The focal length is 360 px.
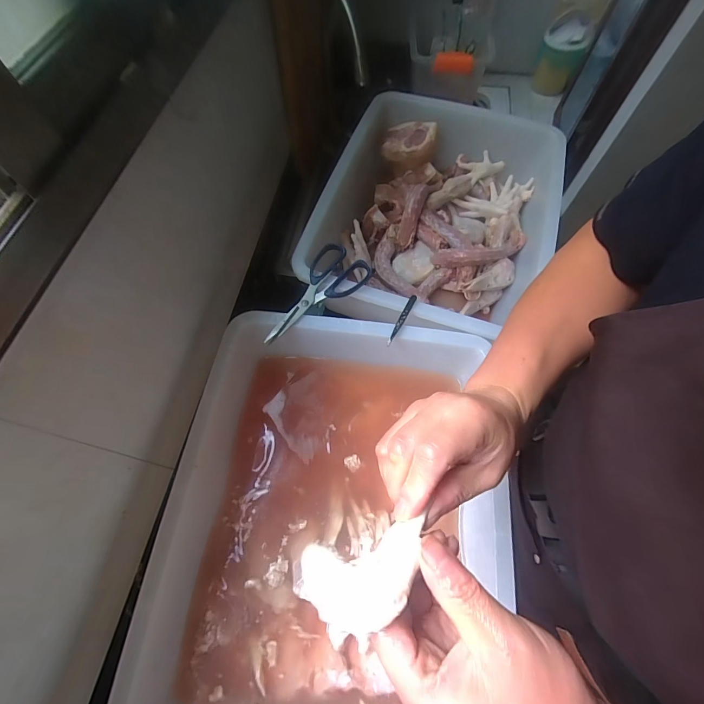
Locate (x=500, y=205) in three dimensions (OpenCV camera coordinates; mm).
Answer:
(273, -269, 659)

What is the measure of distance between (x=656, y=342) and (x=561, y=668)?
0.174m

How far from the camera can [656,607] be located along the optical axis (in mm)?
195

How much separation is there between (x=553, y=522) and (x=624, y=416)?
15.3cm

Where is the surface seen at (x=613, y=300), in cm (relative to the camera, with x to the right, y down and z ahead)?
(21.6, -4.3, 29.7)

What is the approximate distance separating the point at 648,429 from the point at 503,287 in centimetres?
45.4

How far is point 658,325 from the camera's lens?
0.657 ft

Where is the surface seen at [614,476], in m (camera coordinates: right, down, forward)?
(0.158, 0.075, 0.216)

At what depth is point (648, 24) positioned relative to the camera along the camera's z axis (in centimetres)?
81.8

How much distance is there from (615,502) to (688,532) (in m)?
0.034

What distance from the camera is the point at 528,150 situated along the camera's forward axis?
668mm

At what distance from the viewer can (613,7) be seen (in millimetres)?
1035

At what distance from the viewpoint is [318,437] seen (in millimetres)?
523

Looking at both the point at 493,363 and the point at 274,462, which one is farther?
the point at 274,462

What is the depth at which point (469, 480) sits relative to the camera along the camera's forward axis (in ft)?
0.754

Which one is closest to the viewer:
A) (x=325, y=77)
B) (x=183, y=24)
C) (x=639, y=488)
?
(x=639, y=488)

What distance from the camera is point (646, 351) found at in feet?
0.673

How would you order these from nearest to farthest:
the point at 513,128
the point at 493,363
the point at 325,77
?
the point at 493,363, the point at 513,128, the point at 325,77

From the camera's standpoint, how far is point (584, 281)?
0.314 meters

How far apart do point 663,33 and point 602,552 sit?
1187mm

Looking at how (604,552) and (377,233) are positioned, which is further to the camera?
(377,233)

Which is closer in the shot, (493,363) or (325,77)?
(493,363)

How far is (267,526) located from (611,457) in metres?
0.403
